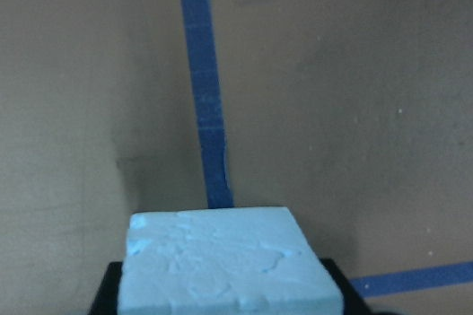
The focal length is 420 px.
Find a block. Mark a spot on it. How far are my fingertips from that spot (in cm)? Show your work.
Where the fingertips would meet: pixel (219, 278), depth ≈ 16.0 cm
Block: pixel (228, 272), depth ≈ 11.8 cm
Ahead = object depth - fingertip depth = 11.8 - 16.0 = -4.2 cm
Right of the fingertips ≈ 0.0 cm
Down from the fingertips ≈ -1.7 cm
Straight-line distance = √(ahead² + right² + down²) = √((-4.2)² + 0.0² + (-1.7)²) = 4.5 cm
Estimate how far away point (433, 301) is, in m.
0.177
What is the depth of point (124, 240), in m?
0.166
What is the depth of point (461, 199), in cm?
16.7
